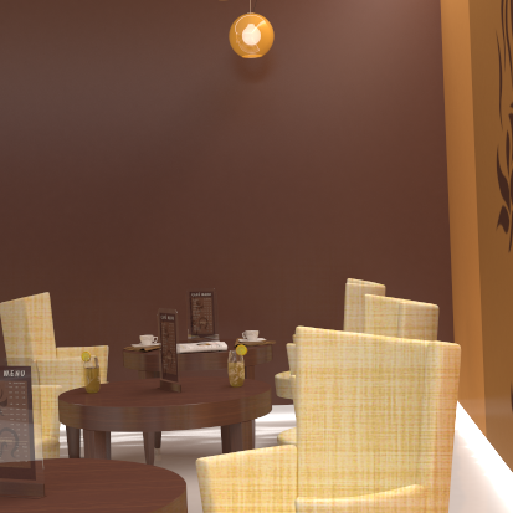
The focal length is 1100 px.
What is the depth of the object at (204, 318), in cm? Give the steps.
Edge pixels: (203, 290), (202, 341)
Physical size ≈ 29.5 cm
Size in the image = √((203 − 202)² + (341 − 290)²) = 51 px
Distance from the camera = focal length × physical size ÷ size in the image = 1100 × 29.5 ÷ 51 = 636.3 cm
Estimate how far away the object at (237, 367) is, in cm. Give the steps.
Edge pixels: (238, 342), (235, 387)
Physical size ≈ 18.7 cm
Size in the image = √((238 − 235)² + (387 − 342)²) = 45 px
Distance from the camera = focal length × physical size ÷ size in the image = 1100 × 18.7 ÷ 45 = 457.1 cm
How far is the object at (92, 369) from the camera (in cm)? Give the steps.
Edge pixels: (89, 351), (93, 393)
Physical size ≈ 17.4 cm
Size in the image = √((93 − 89)² + (393 − 351)²) = 42 px
Distance from the camera = focal length × physical size ÷ size in the image = 1100 × 17.4 ÷ 42 = 455.7 cm
